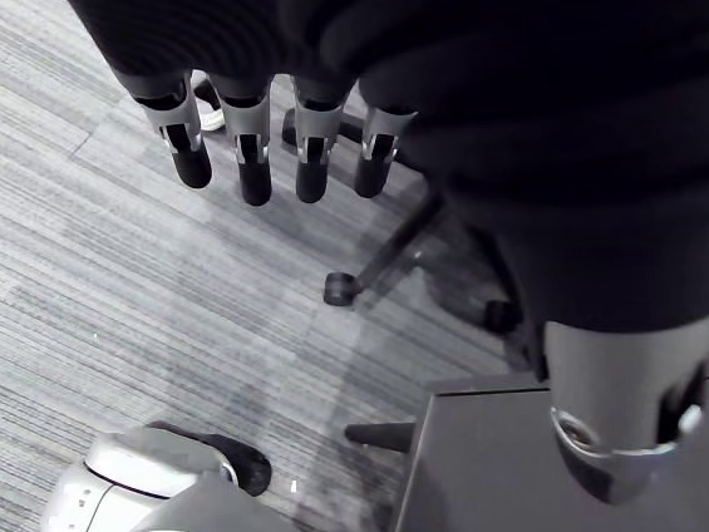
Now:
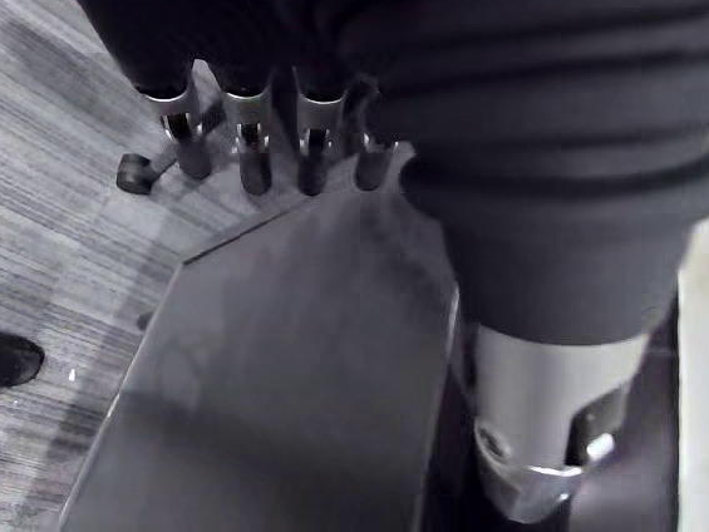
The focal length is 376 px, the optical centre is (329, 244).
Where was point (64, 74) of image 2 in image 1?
[280, 209]
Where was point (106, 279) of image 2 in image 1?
[316, 388]
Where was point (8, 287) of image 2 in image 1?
[244, 398]
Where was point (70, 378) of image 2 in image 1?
[292, 489]
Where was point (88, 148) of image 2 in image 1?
[299, 268]
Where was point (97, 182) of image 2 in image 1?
[307, 298]
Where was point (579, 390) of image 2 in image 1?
moved
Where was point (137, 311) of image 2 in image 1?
[344, 421]
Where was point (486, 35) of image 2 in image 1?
on the gripper
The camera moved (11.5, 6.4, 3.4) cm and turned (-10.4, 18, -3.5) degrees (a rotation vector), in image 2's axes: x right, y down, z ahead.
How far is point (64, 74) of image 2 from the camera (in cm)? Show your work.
Match in image 1: (280, 209)
Lens distortion: small
With the camera's turn undone = (280, 209) rotated by (10.4, -18, 3.5) degrees = (150, 123)
Parallax in x = 150 - 64 = 86 px
Pixels from centre = 150 - 329 = -179 px
Depth = (focal length * move right - pixels from centre * move ahead) / parallax = (376 * 11.5 - (-179) * 3.4) / 86 = (4324 - (-608.6)) / 86 = 4932.6 / 86 = 57.4 cm
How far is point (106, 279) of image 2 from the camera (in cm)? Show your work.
Match in image 1: (316, 388)
Lens distortion: small
With the camera's turn undone = (316, 388) rotated by (10.4, -18, 3.5) degrees = (189, 316)
Parallax in x = 189 - 106 = 83 px
Pixels from centre = 189 - 329 = -140 px
Depth = (focal length * move right - pixels from centre * move ahead) / parallax = (376 * 11.5 - (-140) * 3.4) / 83 = (4324 - (-476)) / 83 = 4800 / 83 = 57.8 cm
